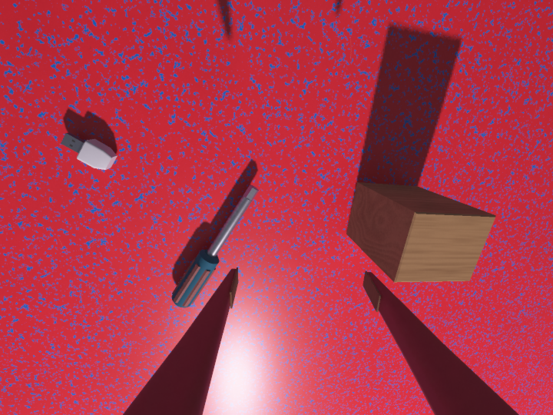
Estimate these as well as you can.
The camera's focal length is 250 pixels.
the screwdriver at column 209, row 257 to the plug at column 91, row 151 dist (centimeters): 10.8
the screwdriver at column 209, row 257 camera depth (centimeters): 20.2
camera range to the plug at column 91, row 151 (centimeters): 16.5
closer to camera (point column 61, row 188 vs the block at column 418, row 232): block at column 418, row 232
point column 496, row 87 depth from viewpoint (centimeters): 21.2
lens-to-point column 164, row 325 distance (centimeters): 23.4
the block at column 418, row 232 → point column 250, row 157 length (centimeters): 12.7
